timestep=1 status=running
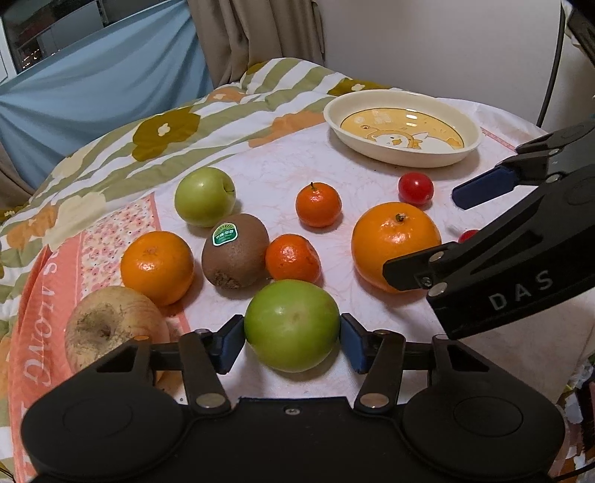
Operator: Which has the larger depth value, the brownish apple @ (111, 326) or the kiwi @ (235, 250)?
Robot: the kiwi
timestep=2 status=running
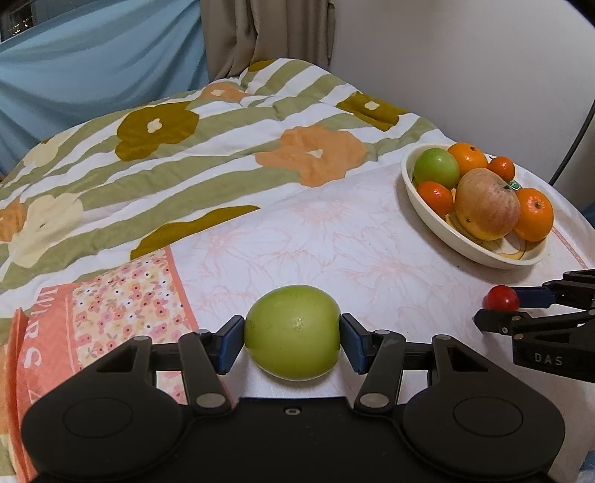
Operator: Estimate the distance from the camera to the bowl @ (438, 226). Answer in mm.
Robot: 223 mm
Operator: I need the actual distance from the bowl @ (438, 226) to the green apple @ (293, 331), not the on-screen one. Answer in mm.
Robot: 173 mm
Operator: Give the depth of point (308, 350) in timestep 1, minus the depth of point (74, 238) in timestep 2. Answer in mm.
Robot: -348 mm
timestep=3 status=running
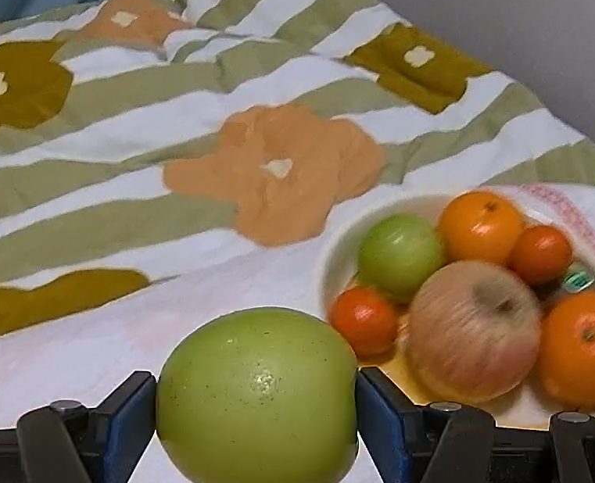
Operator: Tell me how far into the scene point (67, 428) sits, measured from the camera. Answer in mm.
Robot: 103 mm
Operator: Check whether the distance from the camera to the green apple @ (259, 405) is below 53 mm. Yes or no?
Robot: no
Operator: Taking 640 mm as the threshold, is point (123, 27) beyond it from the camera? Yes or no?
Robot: yes
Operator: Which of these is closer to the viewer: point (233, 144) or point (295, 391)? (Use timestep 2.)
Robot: point (295, 391)
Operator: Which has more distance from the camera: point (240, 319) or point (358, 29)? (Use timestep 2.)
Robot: point (358, 29)
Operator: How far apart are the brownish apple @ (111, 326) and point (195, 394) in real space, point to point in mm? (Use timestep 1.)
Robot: 102 mm
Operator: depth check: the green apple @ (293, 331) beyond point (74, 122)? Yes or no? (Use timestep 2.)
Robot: no
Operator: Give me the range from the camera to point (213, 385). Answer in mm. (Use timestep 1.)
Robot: 69 mm
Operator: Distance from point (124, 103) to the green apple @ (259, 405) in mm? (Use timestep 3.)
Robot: 740 mm
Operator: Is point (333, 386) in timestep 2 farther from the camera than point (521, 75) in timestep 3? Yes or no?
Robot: no
